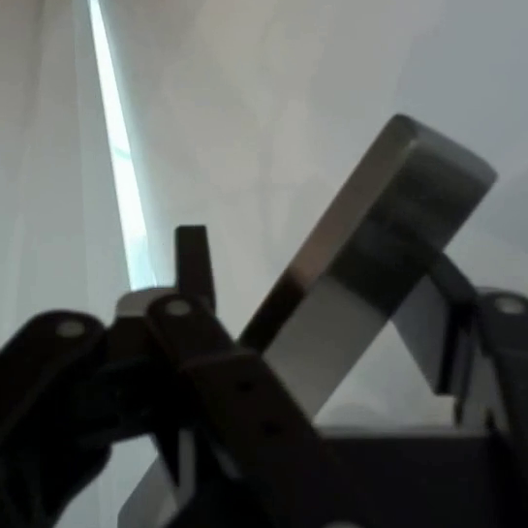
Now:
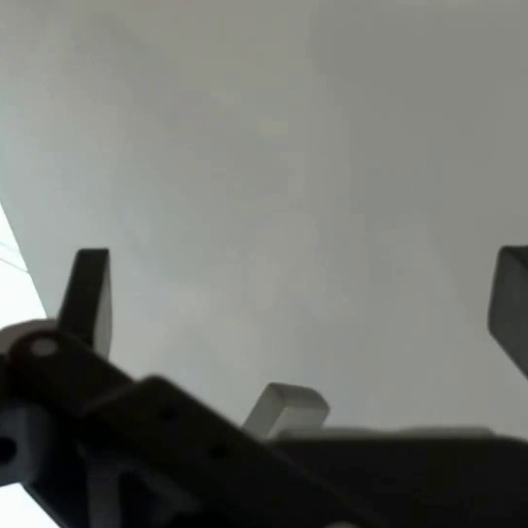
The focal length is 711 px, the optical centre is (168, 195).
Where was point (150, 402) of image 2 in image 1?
on the gripper
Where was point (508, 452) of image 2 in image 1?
on the gripper
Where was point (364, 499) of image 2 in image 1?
on the gripper
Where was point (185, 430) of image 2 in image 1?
on the gripper
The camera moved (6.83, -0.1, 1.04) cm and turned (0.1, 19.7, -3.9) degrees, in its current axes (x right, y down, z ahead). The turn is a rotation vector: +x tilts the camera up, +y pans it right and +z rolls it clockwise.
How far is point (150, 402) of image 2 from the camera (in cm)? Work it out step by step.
Same point in image 1: it moves with the camera, so can't triangulate
Depth ~ 9.3 cm
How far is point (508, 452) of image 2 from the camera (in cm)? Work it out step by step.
Same point in image 1: it moves with the camera, so can't triangulate
Depth ~ 9.3 cm
